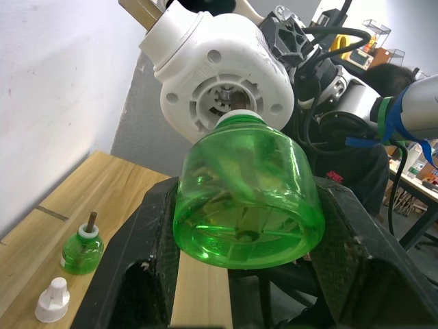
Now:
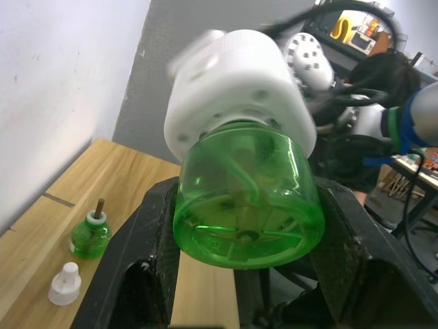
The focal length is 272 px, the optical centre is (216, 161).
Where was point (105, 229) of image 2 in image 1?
[98, 243]
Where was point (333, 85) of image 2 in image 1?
moved
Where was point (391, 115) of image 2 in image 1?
moved
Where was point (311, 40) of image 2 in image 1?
moved
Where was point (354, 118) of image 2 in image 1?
moved
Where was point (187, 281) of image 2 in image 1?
[180, 297]
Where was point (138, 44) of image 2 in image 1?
[138, 59]
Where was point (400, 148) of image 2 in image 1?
moved
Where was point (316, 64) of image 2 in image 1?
moved
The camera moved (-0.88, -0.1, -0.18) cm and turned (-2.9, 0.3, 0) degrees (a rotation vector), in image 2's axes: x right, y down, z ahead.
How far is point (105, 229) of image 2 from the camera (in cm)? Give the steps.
In image 1: (98, 243)
Lens distortion: small
Without the rotation = (98, 243) rotated by (2.9, -0.3, 0) degrees = (98, 228)
Parallax in x = 98 − 105 = -7 px, too small to triangulate
Estimated depth ≈ 30.5 cm
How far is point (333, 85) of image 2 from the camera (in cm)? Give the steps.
In image 1: it moved, so can't triangulate
Estimated depth ≈ 29.5 cm
